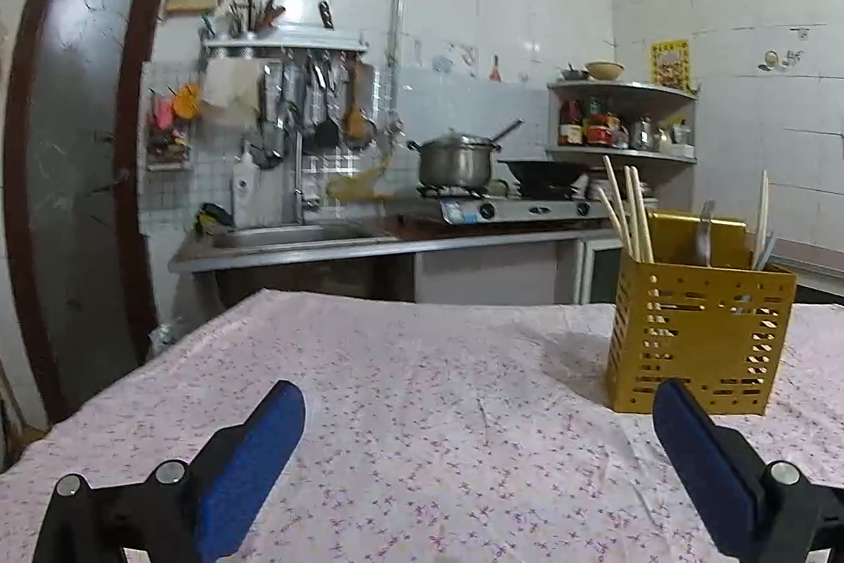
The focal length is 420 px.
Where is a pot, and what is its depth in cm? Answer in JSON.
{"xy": [455, 158], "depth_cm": 129.8}
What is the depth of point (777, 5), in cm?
128.8
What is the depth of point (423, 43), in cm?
154.7
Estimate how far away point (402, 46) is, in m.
1.501
